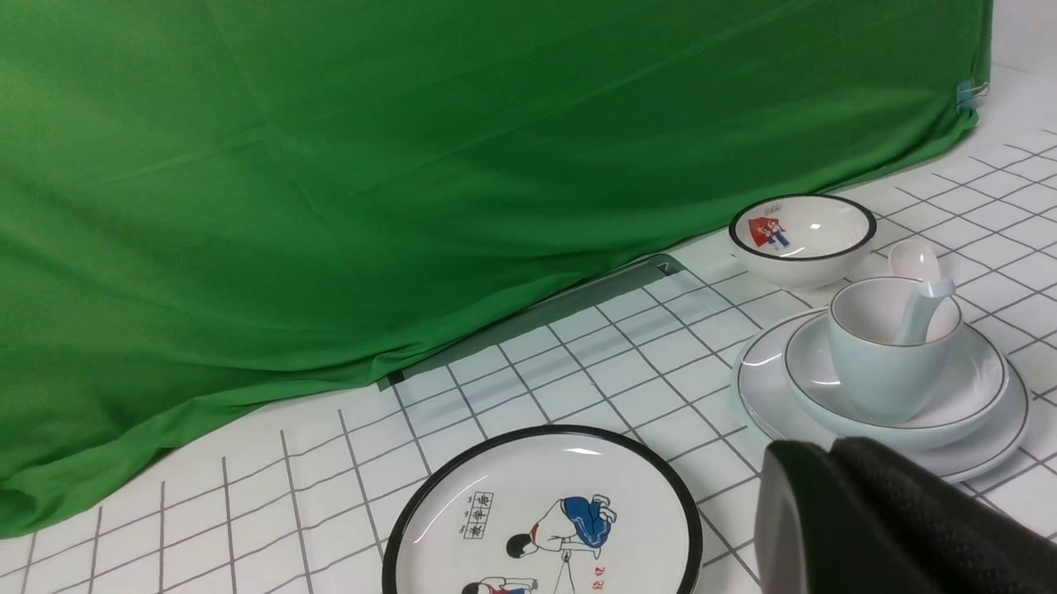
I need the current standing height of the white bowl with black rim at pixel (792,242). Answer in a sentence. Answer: I'd say 5.2 centimeters.
